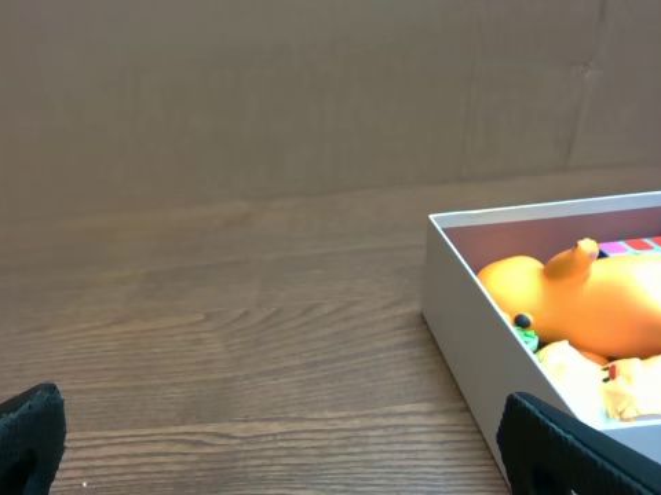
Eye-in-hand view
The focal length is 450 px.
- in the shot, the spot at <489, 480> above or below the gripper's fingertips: below
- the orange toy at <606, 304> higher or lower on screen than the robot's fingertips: higher
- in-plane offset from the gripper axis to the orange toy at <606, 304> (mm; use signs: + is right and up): [193, -74]
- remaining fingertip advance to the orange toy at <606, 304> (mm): 153
